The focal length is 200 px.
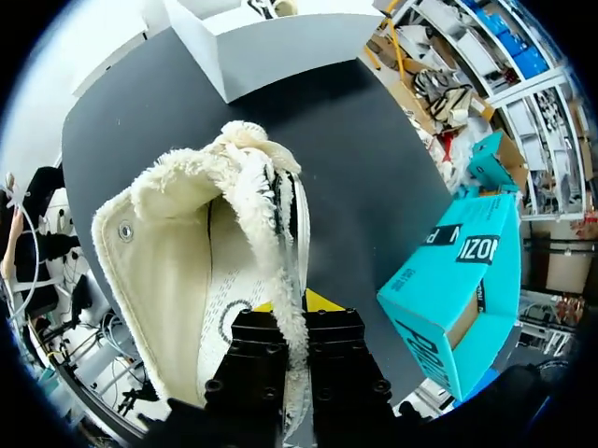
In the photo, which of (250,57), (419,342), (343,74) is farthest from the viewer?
(343,74)

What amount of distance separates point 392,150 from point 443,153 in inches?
49.31

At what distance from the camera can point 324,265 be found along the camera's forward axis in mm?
280

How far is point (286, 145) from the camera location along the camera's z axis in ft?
0.898

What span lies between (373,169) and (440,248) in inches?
6.89

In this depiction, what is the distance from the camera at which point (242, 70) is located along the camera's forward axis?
7.85 inches

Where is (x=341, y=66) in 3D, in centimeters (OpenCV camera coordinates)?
(8.2, -31.0, 29.8)

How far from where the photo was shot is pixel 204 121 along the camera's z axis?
0.249 meters

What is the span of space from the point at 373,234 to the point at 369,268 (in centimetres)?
5.4

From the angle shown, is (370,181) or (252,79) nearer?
(252,79)

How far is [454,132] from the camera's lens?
1.074 metres

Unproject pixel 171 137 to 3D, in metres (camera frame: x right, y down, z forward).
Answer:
(-0.200, -0.131, 0.238)

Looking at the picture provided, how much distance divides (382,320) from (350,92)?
41.9 centimetres

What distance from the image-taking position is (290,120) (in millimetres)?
276

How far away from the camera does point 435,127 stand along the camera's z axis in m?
1.129

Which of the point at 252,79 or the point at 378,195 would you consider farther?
the point at 378,195

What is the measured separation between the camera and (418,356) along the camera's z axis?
0.284 metres
